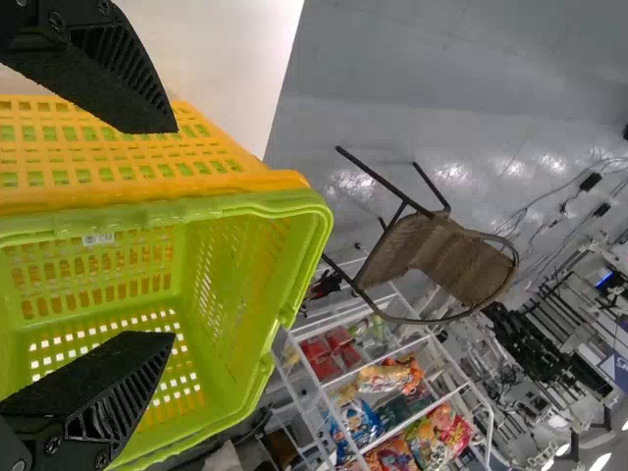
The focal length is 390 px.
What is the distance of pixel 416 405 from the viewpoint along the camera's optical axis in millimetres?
1922

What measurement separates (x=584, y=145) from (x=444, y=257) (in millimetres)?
2234

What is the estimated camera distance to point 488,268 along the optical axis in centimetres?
168.7

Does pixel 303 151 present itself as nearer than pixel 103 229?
No

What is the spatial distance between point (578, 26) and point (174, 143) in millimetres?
2376

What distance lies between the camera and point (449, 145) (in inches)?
80.95

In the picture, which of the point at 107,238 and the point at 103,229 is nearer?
the point at 103,229

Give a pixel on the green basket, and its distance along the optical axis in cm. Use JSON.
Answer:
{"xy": [246, 383], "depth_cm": 43.5}

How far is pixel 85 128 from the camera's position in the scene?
0.936 feet

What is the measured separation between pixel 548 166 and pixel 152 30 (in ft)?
10.916

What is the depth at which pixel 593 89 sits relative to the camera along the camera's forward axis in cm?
248.5

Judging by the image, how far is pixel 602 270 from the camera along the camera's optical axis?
8.071 meters

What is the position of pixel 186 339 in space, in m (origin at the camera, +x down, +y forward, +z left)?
(0.142, 0.508, 0.167)

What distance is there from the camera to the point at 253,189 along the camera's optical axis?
24.7 centimetres

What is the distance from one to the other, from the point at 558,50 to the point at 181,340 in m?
2.325

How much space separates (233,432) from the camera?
341.2 cm

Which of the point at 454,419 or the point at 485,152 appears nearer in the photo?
the point at 454,419

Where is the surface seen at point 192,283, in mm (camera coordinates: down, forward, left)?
(67, 505, 158)
